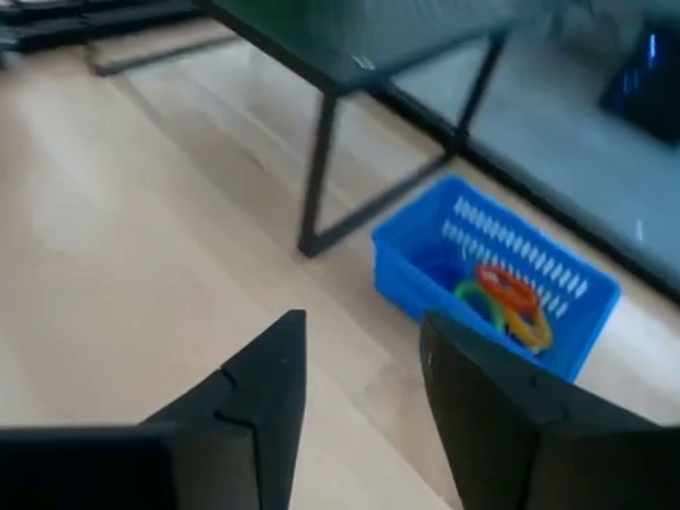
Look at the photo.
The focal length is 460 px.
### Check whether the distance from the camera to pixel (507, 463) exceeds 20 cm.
no

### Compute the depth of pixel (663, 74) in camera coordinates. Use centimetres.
229.8 cm

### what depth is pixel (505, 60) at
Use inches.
107.0 in

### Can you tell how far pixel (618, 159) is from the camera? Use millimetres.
2226 mm

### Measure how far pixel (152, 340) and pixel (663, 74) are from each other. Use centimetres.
280.3 cm

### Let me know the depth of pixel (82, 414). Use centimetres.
25.9 cm

